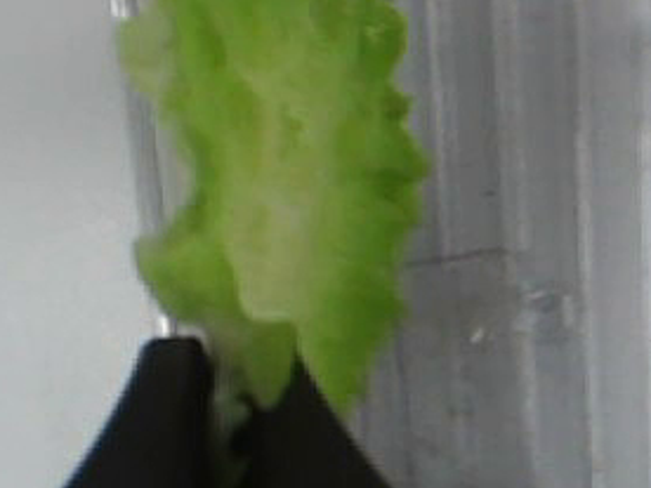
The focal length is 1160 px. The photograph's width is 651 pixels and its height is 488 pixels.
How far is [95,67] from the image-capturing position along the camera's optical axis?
19.5cm

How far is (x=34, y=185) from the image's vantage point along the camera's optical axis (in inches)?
7.92

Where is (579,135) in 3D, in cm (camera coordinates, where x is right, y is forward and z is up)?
(4.4, 20.8, 1.9)

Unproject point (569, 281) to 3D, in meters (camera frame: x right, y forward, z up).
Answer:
(0.043, 0.217, -0.006)

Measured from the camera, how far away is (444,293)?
0.707ft

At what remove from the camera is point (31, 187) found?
201mm

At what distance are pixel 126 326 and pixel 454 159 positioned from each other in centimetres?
6.6

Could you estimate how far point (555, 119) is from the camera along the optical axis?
207 millimetres

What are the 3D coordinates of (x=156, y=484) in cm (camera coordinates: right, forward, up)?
(-1.3, 8.9, -1.8)

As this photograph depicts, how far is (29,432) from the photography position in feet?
0.708

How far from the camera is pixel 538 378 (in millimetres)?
223

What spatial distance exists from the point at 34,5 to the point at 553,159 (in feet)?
0.309

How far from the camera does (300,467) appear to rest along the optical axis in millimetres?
93

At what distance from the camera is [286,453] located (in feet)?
0.310
